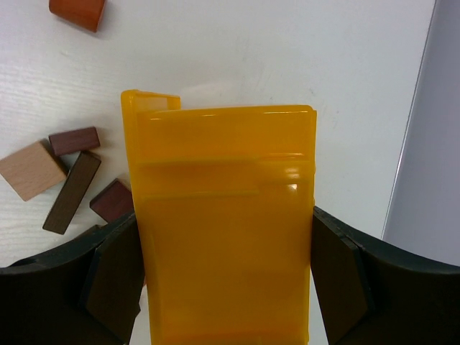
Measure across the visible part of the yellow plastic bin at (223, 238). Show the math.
Physical size ≈ 7.5 cm
Edge pixels: (136, 217), (312, 217)
Size in pixels = 312 - 136 = 176 px
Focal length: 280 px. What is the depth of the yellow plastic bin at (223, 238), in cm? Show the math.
Depth = focal length * physical size / size in pixels = 280 * 7.5 / 176 = 11.9 cm
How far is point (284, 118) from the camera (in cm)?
11.5
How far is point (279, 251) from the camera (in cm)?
12.5
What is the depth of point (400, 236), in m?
0.431
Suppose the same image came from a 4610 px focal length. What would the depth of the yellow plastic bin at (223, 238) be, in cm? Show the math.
Depth = focal length * physical size / size in pixels = 4610 * 7.5 / 176 = 196.4 cm
